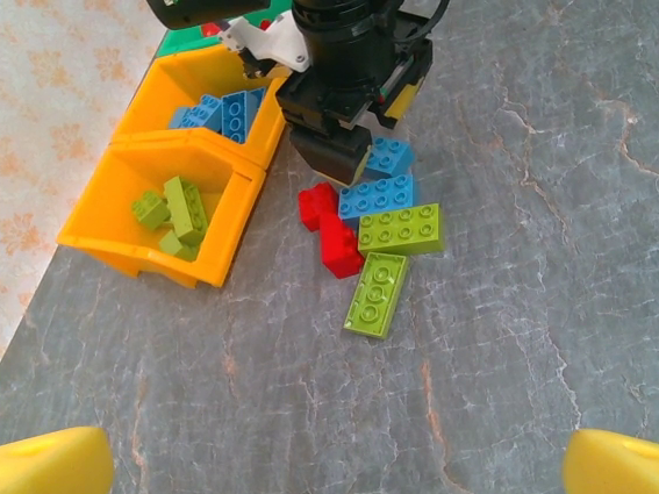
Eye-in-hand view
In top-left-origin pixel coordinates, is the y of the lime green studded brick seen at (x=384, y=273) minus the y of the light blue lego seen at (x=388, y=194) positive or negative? positive
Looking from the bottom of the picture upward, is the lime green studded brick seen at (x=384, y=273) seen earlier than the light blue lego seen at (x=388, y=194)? yes
